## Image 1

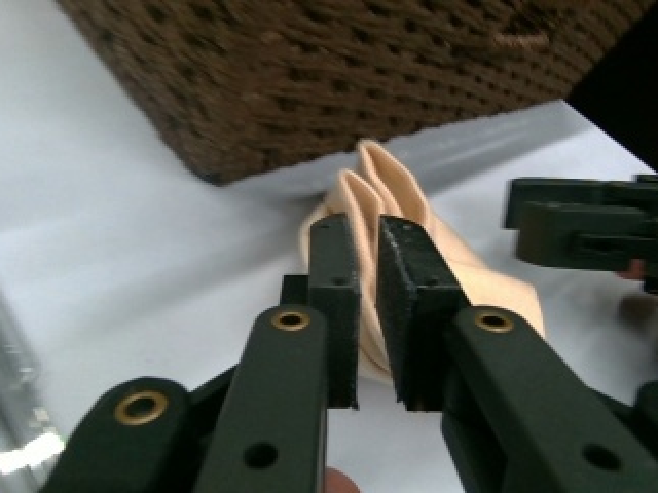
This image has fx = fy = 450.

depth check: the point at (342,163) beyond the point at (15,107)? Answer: Yes.
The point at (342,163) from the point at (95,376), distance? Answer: 14.6cm.
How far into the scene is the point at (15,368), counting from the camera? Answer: 10.8cm.
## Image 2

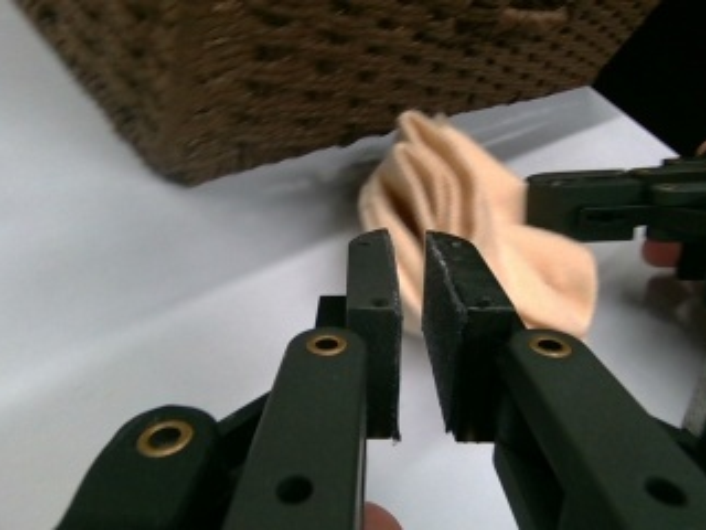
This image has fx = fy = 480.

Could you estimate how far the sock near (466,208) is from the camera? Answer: 14.9cm.
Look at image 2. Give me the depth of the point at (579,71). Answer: 35.1cm.
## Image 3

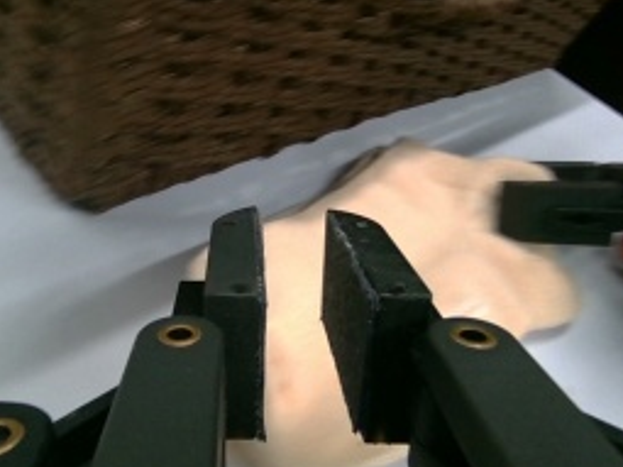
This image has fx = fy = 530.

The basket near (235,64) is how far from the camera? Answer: 16.2cm.
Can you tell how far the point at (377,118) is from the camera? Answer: 26.9cm.
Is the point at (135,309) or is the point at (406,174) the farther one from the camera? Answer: The point at (406,174).
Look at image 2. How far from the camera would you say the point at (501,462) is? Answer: 7.2cm.
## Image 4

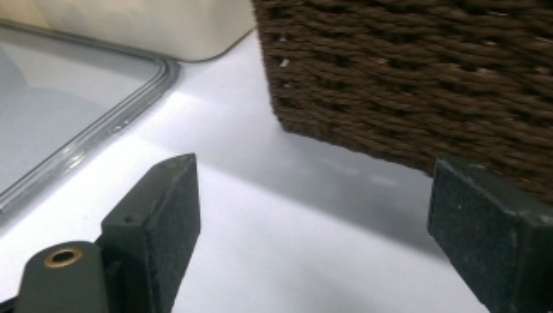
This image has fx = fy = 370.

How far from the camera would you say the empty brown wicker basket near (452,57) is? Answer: 13.1cm.
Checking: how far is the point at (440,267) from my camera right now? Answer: 13.6cm.
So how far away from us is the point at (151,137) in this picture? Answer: 20.8cm.
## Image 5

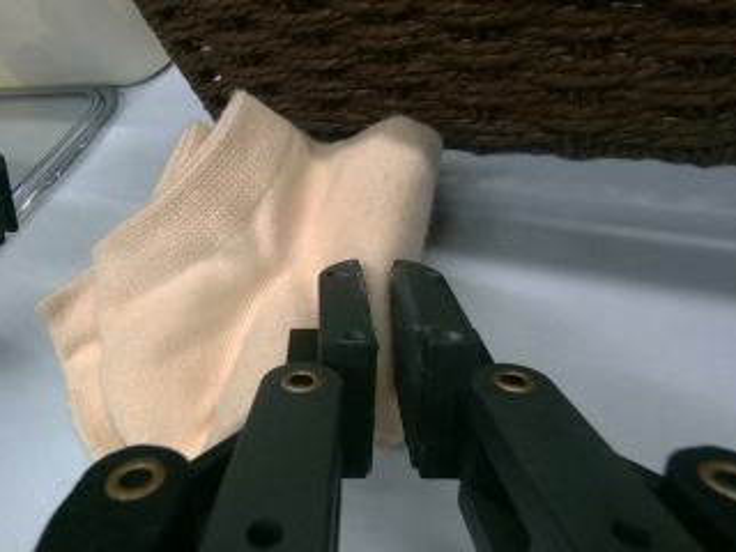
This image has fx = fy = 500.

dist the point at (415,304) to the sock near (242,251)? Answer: 4.0cm.
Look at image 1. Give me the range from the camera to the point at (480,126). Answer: 31.2cm.
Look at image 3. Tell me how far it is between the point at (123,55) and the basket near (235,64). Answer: 4.4cm.
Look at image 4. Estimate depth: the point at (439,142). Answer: 15.4cm.
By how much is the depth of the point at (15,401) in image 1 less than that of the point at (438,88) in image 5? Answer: 4.5cm.
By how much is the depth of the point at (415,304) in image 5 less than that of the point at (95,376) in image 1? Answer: 3.2cm.
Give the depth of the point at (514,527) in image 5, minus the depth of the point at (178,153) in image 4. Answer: -13.3cm.
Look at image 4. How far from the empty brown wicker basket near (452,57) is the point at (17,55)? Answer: 32.0cm.
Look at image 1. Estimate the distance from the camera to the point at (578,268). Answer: 17.0cm.
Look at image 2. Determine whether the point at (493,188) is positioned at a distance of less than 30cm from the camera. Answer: Yes.
